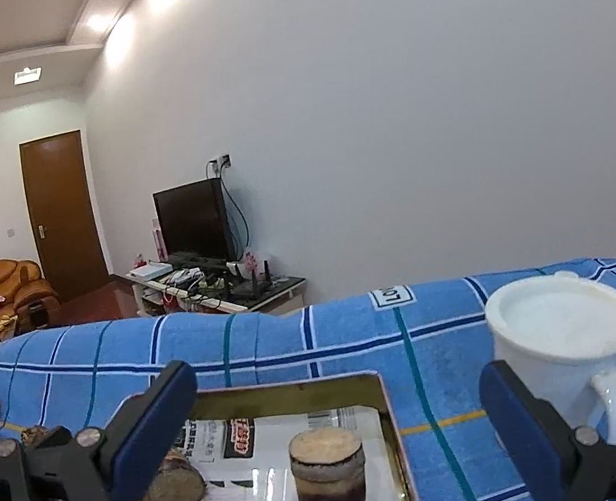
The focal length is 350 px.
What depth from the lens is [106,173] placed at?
334.5cm

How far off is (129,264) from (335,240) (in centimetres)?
290.9

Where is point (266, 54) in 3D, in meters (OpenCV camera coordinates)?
(-0.212, -0.920, 1.423)

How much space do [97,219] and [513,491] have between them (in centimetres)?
483.0

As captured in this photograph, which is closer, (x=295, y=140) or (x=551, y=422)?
(x=551, y=422)

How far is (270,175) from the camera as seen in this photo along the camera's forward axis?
1613 millimetres

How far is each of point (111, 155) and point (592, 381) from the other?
3883 millimetres

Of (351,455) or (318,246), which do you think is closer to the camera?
(351,455)

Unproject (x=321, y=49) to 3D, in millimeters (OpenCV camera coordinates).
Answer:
(42, -822, 1229)

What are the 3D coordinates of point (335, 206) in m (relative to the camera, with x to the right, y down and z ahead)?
(0.114, -0.182, 1.410)

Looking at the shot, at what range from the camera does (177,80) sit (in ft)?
6.420

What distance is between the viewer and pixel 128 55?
239.6 centimetres

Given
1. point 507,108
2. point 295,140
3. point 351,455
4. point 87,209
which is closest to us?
point 351,455

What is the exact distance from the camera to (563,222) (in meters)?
0.833

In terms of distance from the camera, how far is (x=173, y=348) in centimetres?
29.6

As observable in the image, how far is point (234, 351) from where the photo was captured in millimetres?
285

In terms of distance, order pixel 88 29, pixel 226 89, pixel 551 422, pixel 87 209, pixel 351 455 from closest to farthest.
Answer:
pixel 551 422
pixel 351 455
pixel 226 89
pixel 88 29
pixel 87 209

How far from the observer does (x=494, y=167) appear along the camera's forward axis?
3.100 ft

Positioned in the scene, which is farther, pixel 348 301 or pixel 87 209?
pixel 87 209

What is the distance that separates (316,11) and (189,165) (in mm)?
1274

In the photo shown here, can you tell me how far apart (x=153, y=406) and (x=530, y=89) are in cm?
112.6

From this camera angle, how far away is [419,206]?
1.164 metres

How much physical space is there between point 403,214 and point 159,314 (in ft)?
6.018
